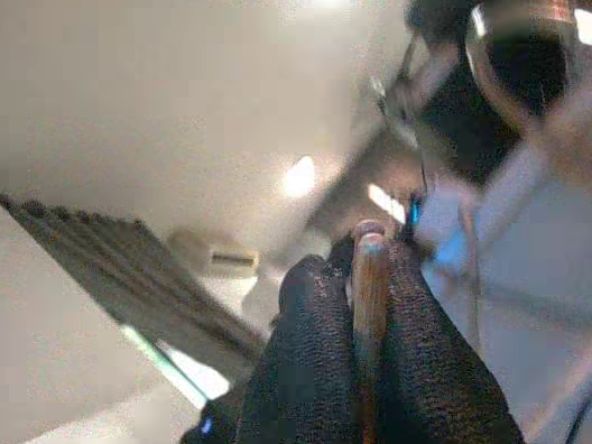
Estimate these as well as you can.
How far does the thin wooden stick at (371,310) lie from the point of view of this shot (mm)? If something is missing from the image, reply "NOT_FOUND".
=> 71 millimeters
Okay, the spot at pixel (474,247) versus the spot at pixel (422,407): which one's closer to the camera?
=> the spot at pixel (422,407)
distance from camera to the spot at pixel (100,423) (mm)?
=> 984 millimeters
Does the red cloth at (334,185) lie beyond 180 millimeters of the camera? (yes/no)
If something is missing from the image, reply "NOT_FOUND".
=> NOT_FOUND
